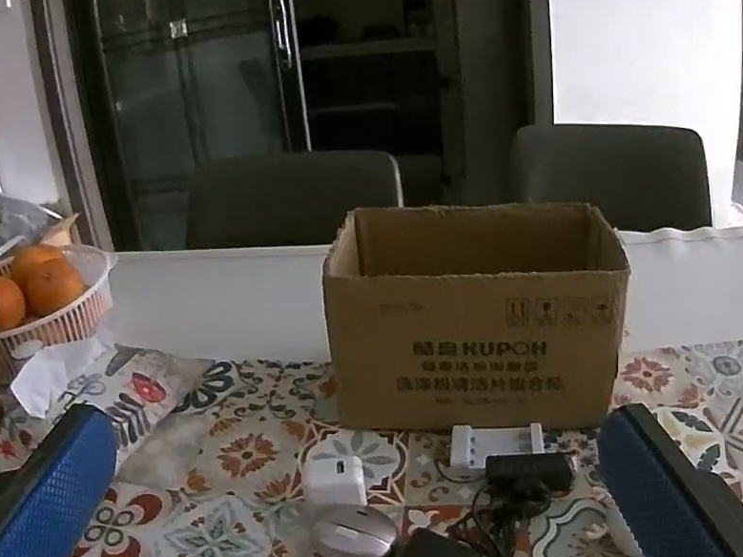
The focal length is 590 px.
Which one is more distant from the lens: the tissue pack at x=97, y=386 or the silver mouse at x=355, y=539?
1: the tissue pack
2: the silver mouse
1
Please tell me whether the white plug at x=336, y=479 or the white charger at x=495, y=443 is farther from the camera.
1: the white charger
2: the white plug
1
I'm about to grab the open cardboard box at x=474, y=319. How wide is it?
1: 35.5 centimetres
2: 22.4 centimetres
2
